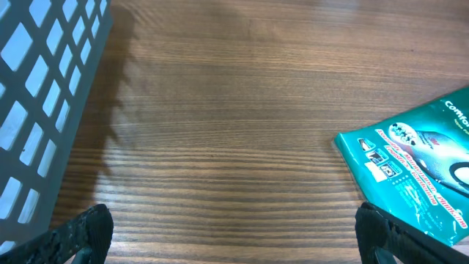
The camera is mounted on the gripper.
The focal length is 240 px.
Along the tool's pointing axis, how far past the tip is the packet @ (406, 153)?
Approx. 148 mm.
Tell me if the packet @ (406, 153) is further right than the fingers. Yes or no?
Yes.
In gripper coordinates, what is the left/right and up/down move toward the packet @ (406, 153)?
Right: 184 mm / down: 60 mm.
